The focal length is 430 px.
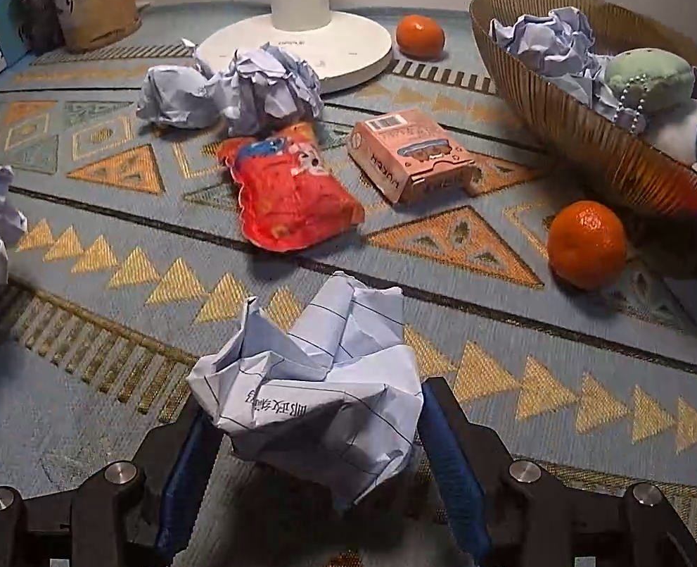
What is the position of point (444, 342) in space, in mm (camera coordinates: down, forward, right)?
(24, 170, 39)

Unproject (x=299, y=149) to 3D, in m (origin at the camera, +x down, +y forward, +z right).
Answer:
(-0.066, 0.206, -0.024)

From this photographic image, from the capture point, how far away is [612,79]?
0.170m

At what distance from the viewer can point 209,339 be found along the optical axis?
17.0 centimetres

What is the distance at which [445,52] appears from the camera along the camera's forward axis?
329 millimetres

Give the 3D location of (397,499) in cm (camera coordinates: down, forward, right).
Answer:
(7.3, 13.4, 1.8)

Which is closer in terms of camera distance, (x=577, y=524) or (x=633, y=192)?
(x=577, y=524)

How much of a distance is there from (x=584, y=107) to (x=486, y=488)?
0.493 ft

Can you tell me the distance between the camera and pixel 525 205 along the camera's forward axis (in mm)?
218

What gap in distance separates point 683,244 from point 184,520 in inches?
10.96

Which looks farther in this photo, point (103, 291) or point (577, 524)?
point (103, 291)

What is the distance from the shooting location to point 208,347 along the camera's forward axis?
0.551ft

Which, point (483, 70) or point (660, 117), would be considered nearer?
point (660, 117)

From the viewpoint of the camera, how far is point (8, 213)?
14.8 cm

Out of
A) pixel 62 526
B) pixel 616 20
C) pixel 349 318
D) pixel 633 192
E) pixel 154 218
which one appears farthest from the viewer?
pixel 616 20

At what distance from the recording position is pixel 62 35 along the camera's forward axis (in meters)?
0.366

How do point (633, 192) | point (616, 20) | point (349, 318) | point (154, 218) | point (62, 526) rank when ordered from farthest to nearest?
1. point (616, 20)
2. point (154, 218)
3. point (633, 192)
4. point (349, 318)
5. point (62, 526)

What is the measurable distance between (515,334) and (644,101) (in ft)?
0.430

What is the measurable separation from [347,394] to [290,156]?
14.1 cm

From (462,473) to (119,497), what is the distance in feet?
0.219

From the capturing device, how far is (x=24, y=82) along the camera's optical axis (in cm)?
34.9

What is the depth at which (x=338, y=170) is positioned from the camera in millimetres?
233

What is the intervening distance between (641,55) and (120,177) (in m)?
0.299
